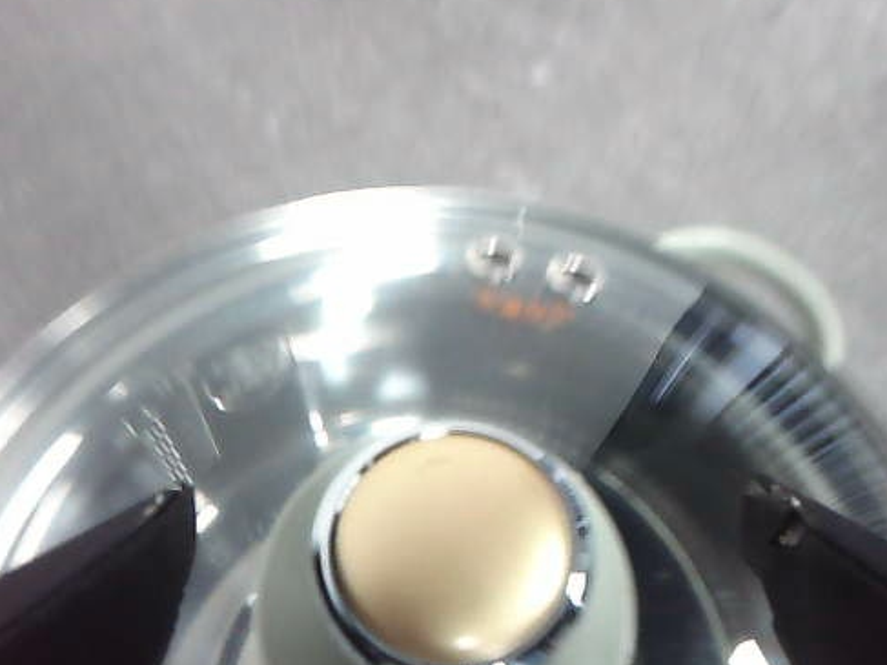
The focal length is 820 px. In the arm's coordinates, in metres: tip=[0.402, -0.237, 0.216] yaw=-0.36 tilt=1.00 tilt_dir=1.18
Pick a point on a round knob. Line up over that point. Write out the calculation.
Round knob: pixel (452, 536)
Spot straight below the gripper: (471, 514)
Offset right in the picture ≈ -0.003 m
Offset up in the picture ≈ -0.003 m
Picture right, in the arm's axes = (cos(yaw), sin(yaw)) = (cos(-0.36), sin(-0.36)) = (0.936, -0.352)
Picture up, in the arm's axes = (-sin(yaw), cos(yaw)) = (0.352, 0.936)
Move = offset right × picture right + offset up × picture up = -0.003 × (0.936, -0.352) + (-0.003) × (0.352, 0.936) = (-0.004, -0.002) m
New position = tip + move = (0.402, -0.237) + (-0.004, -0.002) = (0.398, -0.239) m
Distance to move = √((-0.004)² + (-0.002)²) = 0.004 m
Lined up before moving (within 0.02 m)? 0.004 < 0.02, so yes
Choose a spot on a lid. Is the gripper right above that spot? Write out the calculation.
Lid: pixel (339, 323)
Spot straight below the gripper: (471, 514)
Offset right in the picture ≈ -0.035 m
Offset up in the picture ≈ 0.090 m
Picture right, in the arm's axes = (cos(yaw), sin(yaw)) = (cos(-0.36), sin(-0.36)) = (0.936, -0.352)
Picture up, in the arm's axes = (-sin(yaw), cos(yaw)) = (0.352, 0.936)
Move = offset right × picture right + offset up × picture up = -0.035 × (0.936, -0.352) + 0.090 × (0.352, 0.936) = (-0.001, 0.097) m
New position = tip + move = (0.402, -0.237) + (-0.001, 0.097) = (0.401, -0.140) m
Distance to move = √((-0.001)² + 0.097²) = 0.097 m
Lined up (within 0.02 m)? 0.097 ≥ 0.02, so no
